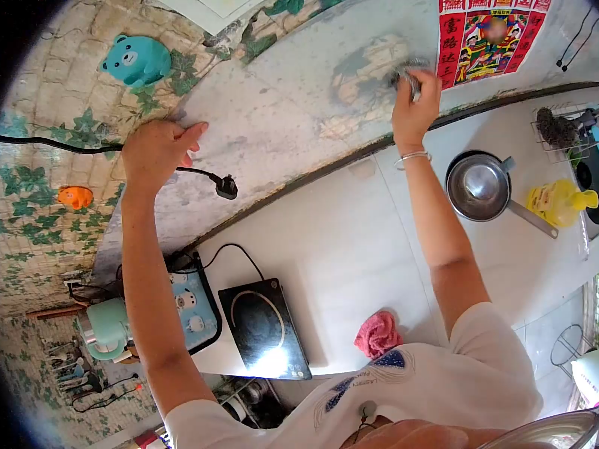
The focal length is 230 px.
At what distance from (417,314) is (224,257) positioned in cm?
70.8

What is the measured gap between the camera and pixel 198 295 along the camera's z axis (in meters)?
0.841

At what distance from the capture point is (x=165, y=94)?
19.4 centimetres

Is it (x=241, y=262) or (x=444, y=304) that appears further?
(x=241, y=262)

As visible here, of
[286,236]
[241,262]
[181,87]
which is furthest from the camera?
[241,262]

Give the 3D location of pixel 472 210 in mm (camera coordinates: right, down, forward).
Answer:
(361, -35, 385)

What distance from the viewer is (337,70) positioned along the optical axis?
0.250 metres

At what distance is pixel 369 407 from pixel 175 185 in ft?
1.563

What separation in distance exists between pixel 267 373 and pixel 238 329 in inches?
7.54

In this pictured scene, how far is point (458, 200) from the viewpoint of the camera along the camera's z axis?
1.305 feet

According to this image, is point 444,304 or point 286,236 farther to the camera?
point 286,236

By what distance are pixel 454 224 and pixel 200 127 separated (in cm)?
38.1

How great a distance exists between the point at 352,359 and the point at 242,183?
594 millimetres

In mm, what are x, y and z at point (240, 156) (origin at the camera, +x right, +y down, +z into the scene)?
(-109, -123, 400)

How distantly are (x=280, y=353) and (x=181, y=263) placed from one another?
56.4 cm

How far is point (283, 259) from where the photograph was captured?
2.362ft

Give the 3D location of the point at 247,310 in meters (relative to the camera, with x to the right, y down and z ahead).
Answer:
(-0.181, 0.282, 0.723)

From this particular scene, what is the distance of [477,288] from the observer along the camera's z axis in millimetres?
244

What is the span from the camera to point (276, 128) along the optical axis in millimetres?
358

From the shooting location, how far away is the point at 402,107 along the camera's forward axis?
0.286m

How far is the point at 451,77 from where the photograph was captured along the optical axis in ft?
0.940

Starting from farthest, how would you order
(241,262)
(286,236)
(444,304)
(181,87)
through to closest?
(241,262)
(286,236)
(444,304)
(181,87)
